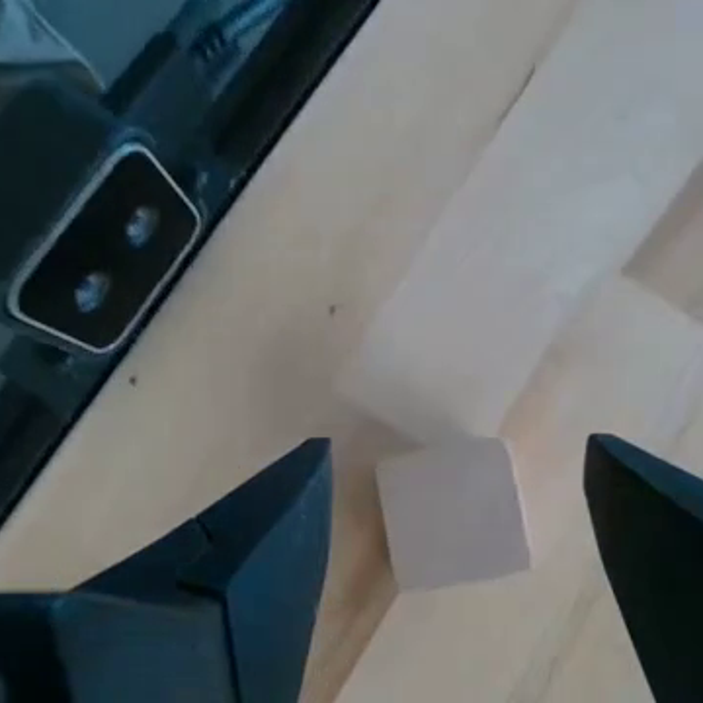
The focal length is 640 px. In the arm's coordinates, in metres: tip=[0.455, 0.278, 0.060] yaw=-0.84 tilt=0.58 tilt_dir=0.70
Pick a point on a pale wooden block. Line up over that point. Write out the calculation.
Pale wooden block: pixel (457, 536)
Where the gripper would land: (446, 470)
Error right in the picture ≈ 0.002 m
Error up in the picture ≈ -0.014 m
Picture right, in the arm's axes = (cos(yaw), sin(yaw)) = (cos(-0.84), sin(-0.84)) = (0.667, -0.745)
Picture up, in the arm's axes = (-sin(yaw), cos(yaw)) = (0.745, 0.667)
Move = error right × picture right + error up × picture up = 0.002 × (0.667, -0.745) + (-0.014) × (0.745, 0.667) = (-0.009, -0.011) m
New position = tip + move = (0.455, 0.278) + (-0.009, -0.011) = (0.446, 0.267) m
Length of the move = √((-0.009)² + (-0.011)²) = 0.014 m
Lined up to begin with (within 0.02 m)? 0.014 < 0.02, so yes
